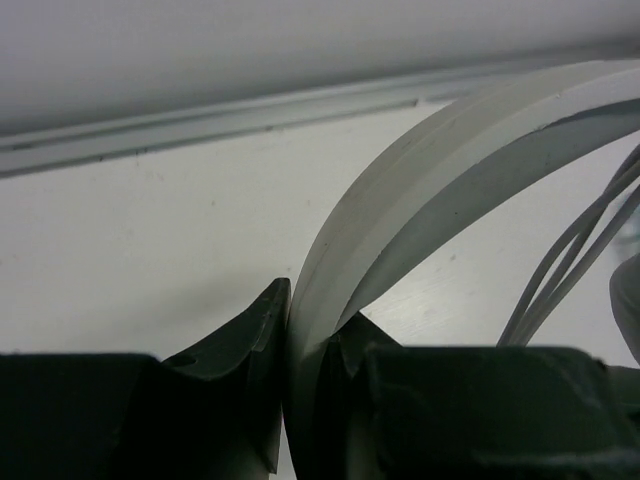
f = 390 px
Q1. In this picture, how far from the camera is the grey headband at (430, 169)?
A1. 3.2 in from the camera.

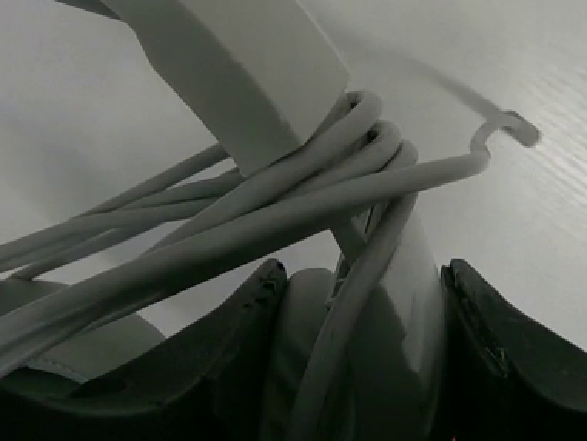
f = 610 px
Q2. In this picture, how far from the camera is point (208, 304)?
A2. 13.6 in from the camera.

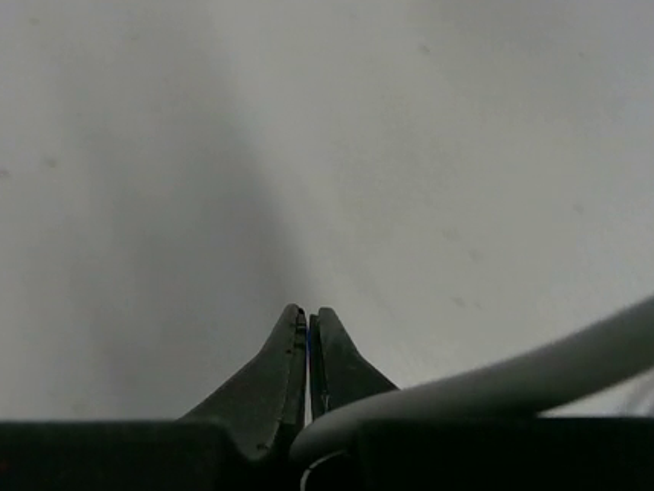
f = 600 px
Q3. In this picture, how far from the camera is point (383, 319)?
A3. 8.5 in from the camera.

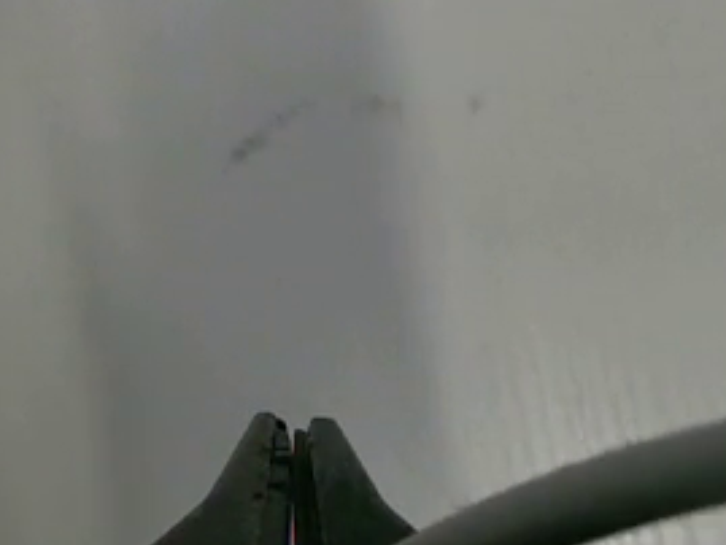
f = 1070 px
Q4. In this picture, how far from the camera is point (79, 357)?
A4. 9.9 in from the camera.

